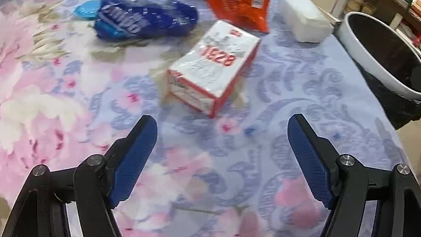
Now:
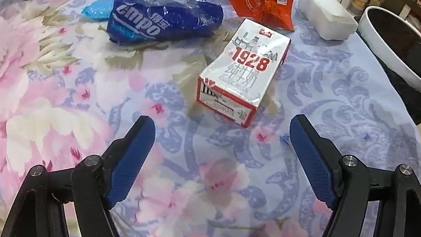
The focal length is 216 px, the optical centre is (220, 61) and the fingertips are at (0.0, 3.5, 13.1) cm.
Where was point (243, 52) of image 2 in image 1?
[212, 49]
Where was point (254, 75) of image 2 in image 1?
[220, 70]
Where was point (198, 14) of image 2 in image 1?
[175, 14]
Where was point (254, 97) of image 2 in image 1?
[216, 89]
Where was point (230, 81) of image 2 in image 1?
[197, 74]
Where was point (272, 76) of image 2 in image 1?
[237, 72]
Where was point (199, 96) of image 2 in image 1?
[171, 87]
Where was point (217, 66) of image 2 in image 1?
[186, 61]
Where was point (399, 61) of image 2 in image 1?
[378, 65]
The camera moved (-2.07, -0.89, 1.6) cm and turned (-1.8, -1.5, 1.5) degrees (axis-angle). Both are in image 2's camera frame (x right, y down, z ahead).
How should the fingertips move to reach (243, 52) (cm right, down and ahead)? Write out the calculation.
In image 1: (212, 49)
Lens distortion: small
Without the rotation = (212, 49) rotated by (1.8, 1.5, -1.5) degrees = (217, 42)
Disparity in x = 217 - 243 = -26 px
Pixels from centre = 217 - 220 = -3 px
Depth = (focal length · move right - pixels from centre · move ahead) / disparity = (216 · (-2.07) - (-3) · 1.6) / (-26) = (-447.12 - (-4.8)) / (-26) = -442.32 / (-26) = 17.0 cm
Right of the camera = (x - centre x) · depth / focal length = (243 - 220) · 17.0 / 216 = 1.8 cm
Down from the camera = (y - centre y) · depth / focal length = (52 - 61) · 17.0 / 216 = -0.7 cm
Offset = (right, down, depth) - fingertips = (1.8, -0.7, 17.0) - (0.0, 3.5, 13.1) = (1.8, -4.2, 3.9) cm
Would closing now pinch that exact spot? no
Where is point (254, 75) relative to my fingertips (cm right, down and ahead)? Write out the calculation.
In image 1: (220, 70)
Lens distortion: small
Without the rotation = (220, 70) rotated by (1.8, 1.5, -1.5) degrees = (226, 63)
Disparity in x = 226 - 254 = -28 px
Pixels from centre = 226 - 220 = 6 px
Depth = (focal length · move right - pixels from centre · move ahead) / disparity = (216 · (-2.07) - 6 · 1.6) / (-28) = (-447.12 - 9.6) / (-28) = -456.72 / (-28) = 16.3 cm
Right of the camera = (x - centre x) · depth / focal length = (254 - 220) · 16.3 / 216 = 2.6 cm
Down from the camera = (y - centre y) · depth / focal length = (75 - 61) · 16.3 / 216 = 1.1 cm
Offset = (right, down, depth) - fingertips = (2.6, 1.1, 16.3) - (0.0, 3.5, 13.1) = (2.6, -2.4, 3.2) cm
Would closing now pinch that exact spot? no
